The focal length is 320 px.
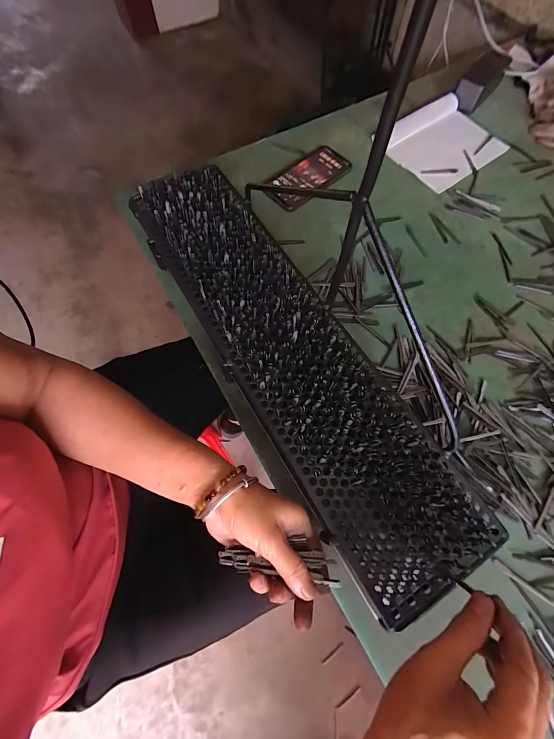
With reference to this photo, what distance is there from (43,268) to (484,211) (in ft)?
4.769

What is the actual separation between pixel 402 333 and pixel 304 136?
0.435 meters

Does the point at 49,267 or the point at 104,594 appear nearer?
the point at 104,594

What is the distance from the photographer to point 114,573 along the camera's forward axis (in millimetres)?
330

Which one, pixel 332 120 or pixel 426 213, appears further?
pixel 332 120

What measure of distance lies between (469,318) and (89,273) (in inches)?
54.40

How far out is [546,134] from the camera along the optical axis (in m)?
0.618

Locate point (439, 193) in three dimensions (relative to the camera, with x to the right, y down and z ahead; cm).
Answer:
(29.1, -31.4, 57.2)

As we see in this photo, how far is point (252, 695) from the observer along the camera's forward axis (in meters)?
0.783

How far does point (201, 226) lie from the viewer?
42.4 cm

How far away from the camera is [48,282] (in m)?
1.231

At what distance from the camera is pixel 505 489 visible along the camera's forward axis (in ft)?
1.224

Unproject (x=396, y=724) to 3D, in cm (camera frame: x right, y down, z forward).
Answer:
(7.5, 22.2, 20.0)

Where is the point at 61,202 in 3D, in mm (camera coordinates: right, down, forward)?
(-961, -745, 1426)

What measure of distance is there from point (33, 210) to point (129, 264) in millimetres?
650

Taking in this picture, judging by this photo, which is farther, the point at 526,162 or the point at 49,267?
the point at 49,267

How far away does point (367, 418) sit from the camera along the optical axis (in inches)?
13.48

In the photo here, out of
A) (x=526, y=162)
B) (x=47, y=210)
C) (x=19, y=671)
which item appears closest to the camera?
(x=19, y=671)

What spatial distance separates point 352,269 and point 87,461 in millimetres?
431

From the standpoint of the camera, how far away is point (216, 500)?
0.269 metres

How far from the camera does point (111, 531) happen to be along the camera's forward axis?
1.101 feet

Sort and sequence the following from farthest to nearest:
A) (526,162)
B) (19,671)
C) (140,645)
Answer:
(526,162)
(140,645)
(19,671)

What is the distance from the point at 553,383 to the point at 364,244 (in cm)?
33.4
